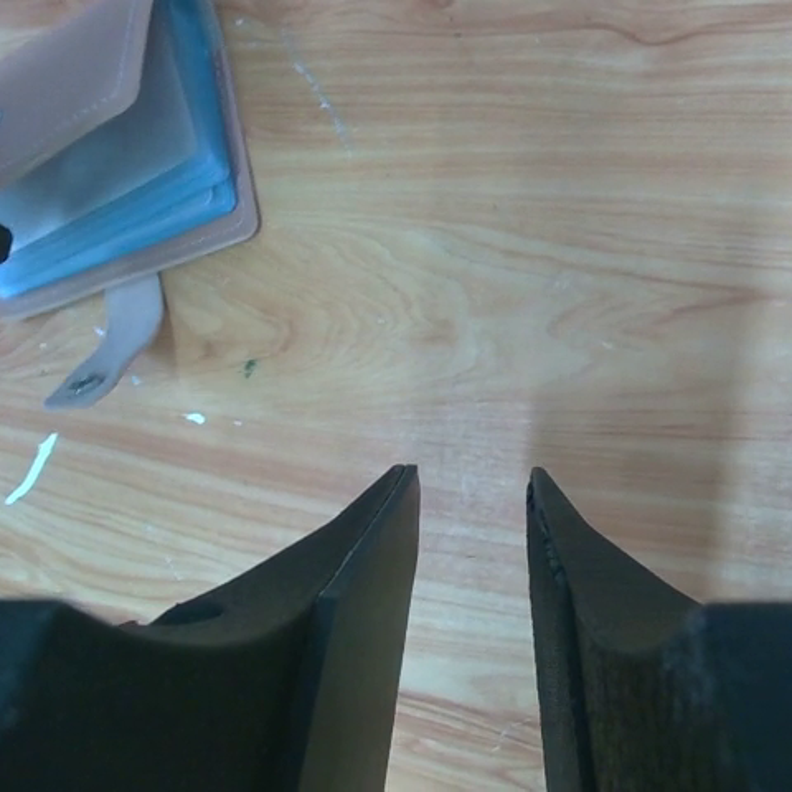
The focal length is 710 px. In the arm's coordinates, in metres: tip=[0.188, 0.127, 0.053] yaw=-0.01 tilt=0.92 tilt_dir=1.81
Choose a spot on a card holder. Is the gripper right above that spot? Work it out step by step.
Card holder: pixel (114, 89)
Where the gripper would land: (521, 467)
Gap right in the picture ~ -0.088 m
Gap up in the picture ~ 0.093 m
Picture right, in the arm's axes = (cos(yaw), sin(yaw)) = (cos(-0.01), sin(-0.01)) = (1.000, -0.010)
Picture up, in the arm's axes = (-sin(yaw), cos(yaw)) = (0.010, 1.000)
Move = gap right * picture right + gap up * picture up = -0.088 * (1.000, -0.010) + 0.093 * (0.010, 1.000) = (-0.087, 0.094) m
Goal = tip + move = (0.188, 0.127) + (-0.087, 0.094) = (0.101, 0.221) m
Length of the move = sqrt((-0.087)**2 + 0.094**2) = 0.128 m
Lined up (within 0.02 m)? 0.128 >= 0.02, so no
